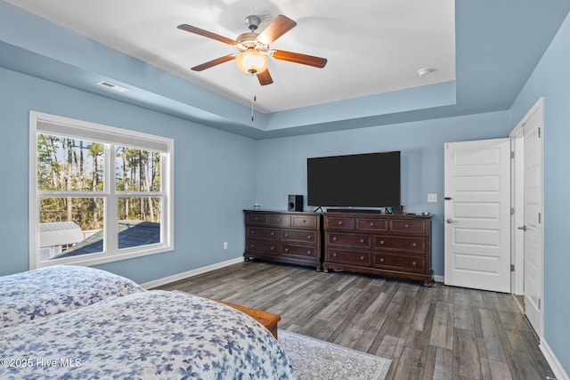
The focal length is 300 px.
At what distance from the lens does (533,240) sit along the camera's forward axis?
8.87 ft

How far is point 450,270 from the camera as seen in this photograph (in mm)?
3904

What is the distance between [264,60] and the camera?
7.95 feet

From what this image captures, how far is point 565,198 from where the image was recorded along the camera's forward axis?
6.22 feet

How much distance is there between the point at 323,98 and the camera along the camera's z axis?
14.0 feet

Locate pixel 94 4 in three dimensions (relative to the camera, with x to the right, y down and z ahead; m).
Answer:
(-1.40, -1.37, 2.19)

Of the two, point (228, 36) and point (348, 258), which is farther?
point (348, 258)

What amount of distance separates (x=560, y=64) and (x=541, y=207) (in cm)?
105

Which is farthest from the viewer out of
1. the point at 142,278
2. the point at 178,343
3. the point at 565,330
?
the point at 142,278

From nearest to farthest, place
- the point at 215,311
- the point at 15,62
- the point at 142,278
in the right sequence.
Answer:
1. the point at 215,311
2. the point at 15,62
3. the point at 142,278

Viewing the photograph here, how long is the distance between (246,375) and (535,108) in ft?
9.73

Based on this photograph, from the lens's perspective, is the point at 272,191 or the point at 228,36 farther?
the point at 272,191

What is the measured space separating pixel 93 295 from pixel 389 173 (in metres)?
3.83

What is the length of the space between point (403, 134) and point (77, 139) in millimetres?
4227

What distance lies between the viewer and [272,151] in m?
5.68

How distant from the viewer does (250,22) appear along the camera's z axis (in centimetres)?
237

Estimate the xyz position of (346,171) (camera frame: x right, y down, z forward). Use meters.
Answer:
(0.96, -0.29, 4.69)

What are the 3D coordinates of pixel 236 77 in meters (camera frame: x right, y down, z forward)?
(-0.58, -1.34, 3.57)

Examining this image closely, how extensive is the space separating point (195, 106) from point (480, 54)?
9.90 feet

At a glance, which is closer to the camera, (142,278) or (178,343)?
(178,343)

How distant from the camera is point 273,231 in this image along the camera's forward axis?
5.08 meters

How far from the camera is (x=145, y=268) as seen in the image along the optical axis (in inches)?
149

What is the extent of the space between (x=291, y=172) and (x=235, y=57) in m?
3.15
